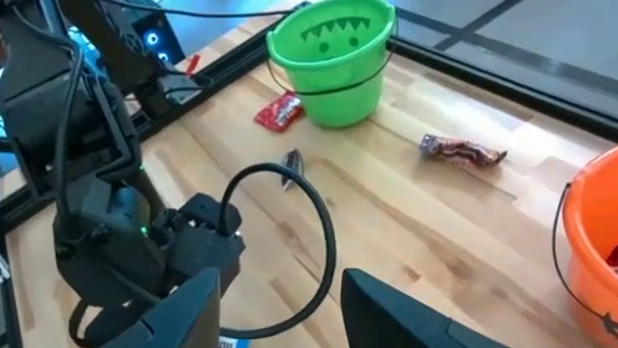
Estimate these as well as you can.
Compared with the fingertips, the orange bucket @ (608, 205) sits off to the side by 28 centimeters right.
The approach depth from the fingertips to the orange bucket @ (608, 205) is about 21 centimeters.
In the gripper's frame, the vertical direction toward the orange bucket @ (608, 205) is down.
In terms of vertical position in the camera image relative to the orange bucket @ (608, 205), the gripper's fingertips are further down.
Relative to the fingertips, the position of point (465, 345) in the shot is lower.
